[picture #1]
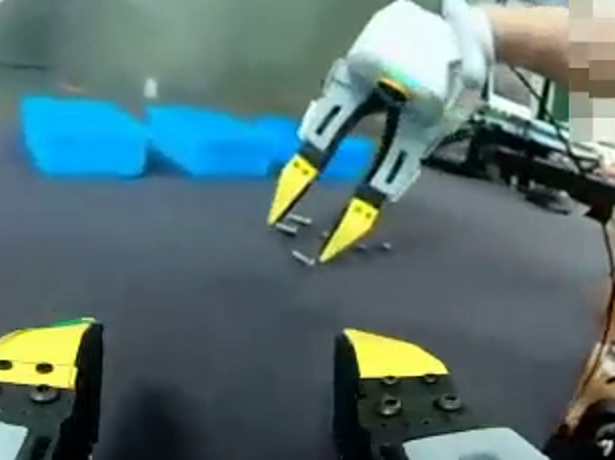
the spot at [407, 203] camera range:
58.0 centimeters.
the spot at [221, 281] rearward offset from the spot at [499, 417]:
8.9 centimeters.
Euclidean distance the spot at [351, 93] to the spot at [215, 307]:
17.7 centimeters.
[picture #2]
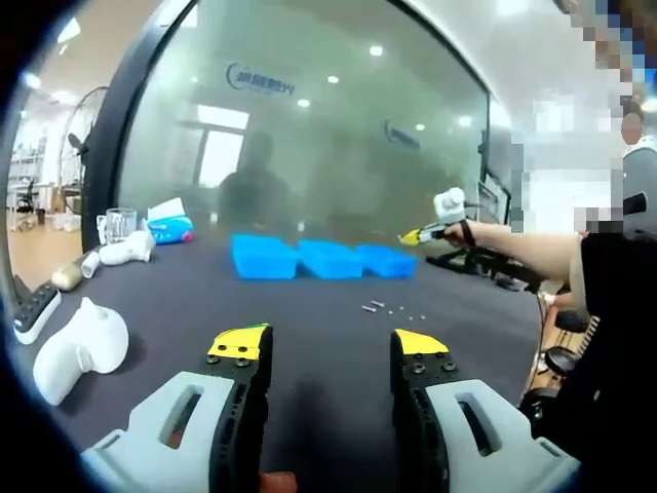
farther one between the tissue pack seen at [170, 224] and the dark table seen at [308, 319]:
The tissue pack.
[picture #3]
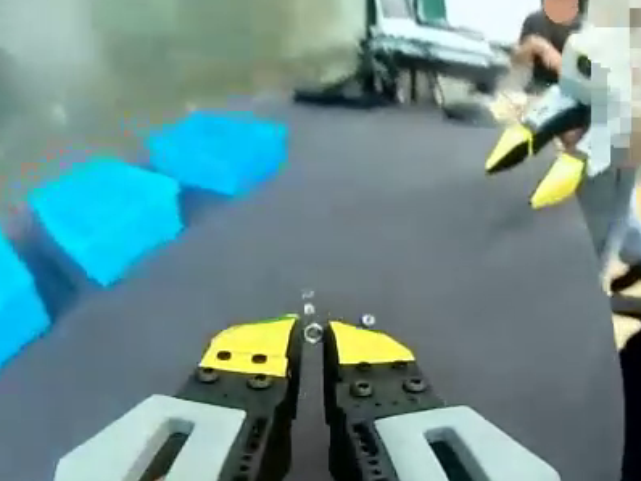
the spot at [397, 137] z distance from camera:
52.6 centimeters.
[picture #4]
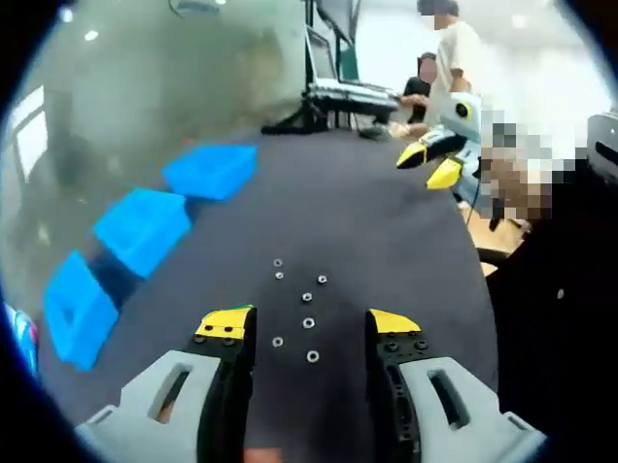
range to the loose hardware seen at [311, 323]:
16.9 centimeters.
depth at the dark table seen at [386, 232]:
25.4 centimeters.
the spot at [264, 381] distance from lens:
12.9 centimeters.
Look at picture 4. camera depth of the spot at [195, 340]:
6.7 centimeters.
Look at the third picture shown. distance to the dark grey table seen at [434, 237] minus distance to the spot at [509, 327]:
9.4 centimeters.
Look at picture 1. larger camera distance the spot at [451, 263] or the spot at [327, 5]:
The spot at [327, 5].
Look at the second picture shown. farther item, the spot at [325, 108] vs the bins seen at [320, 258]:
The spot at [325, 108].
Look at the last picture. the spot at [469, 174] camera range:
19.8 centimeters.
